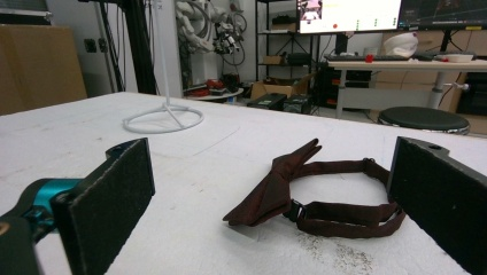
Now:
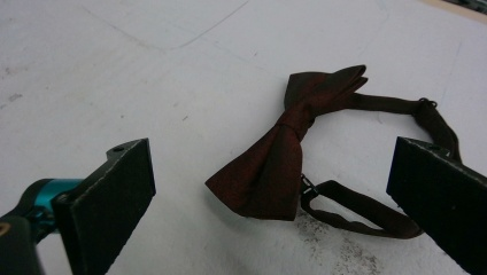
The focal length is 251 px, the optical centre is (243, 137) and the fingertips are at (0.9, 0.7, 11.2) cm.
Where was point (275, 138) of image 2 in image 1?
[268, 179]
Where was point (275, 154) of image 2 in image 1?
[270, 186]
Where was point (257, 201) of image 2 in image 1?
[263, 212]
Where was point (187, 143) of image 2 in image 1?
[205, 203]
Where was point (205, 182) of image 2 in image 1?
[222, 219]
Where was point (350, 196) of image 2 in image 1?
[333, 209]
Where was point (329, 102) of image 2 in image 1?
[300, 160]
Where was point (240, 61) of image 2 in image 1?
[236, 158]
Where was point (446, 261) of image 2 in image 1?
[419, 248]
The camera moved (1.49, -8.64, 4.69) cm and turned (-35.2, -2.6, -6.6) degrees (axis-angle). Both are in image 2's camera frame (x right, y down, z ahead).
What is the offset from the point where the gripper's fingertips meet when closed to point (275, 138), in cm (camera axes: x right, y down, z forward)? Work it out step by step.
In image 1: (268, 179)
Lens distortion: small
With the camera's turn undone = (268, 179) rotated by (35.2, 2.6, 6.6) degrees = (287, 20)
Disparity in y = 20 - 138 = -118 px
Pixels from centre = 20 - 137 = -117 px
Depth = (focal length * move down - pixels from centre * move ahead) / disparity = (251 * (-8.64) - (-117) * 4.69) / (-118) = (-2168.64 - (-548.73)) / (-118) = -1619.91 / (-118) = 13.7 cm
Right of the camera = (x - centre x) * depth / focal length = (275 - 243) * 13.7 / 251 = 1.7 cm
Down from the camera = (y - centre y) * depth / focal length = (138 - 137) * 13.7 / 251 = 0.1 cm
Offset = (right, down, depth) - fingertips = (1.7, 0.1, 13.7) - (0.9, 0.7, 11.2) = (0.8, -0.6, 2.5) cm
If I closed now, would that point be between the fingertips? no
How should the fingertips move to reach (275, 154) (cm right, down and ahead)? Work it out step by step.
In image 1: (270, 186)
Lens distortion: small
With the camera's turn undone = (270, 186) rotated by (35.2, 2.6, 6.6) degrees = (288, 29)
Disparity in y = 29 - 154 = -125 px
Pixels from centre = 29 - 137 = -108 px
Depth = (focal length * move down - pixels from centre * move ahead) / disparity = (251 * (-8.64) - (-108) * 4.69) / (-125) = (-2168.64 - (-506.52)) / (-125) = -1662.12 / (-125) = 13.3 cm
Right of the camera = (x - centre x) * depth / focal length = (275 - 243) * 13.3 / 251 = 1.7 cm
Down from the camera = (y - centre y) * depth / focal length = (154 - 137) * 13.3 / 251 = 0.9 cm
Offset = (right, down, depth) - fingertips = (1.7, 0.9, 13.3) - (0.9, 0.7, 11.2) = (0.8, 0.2, 2.1) cm
If I closed now, would that point be between the fingertips? no
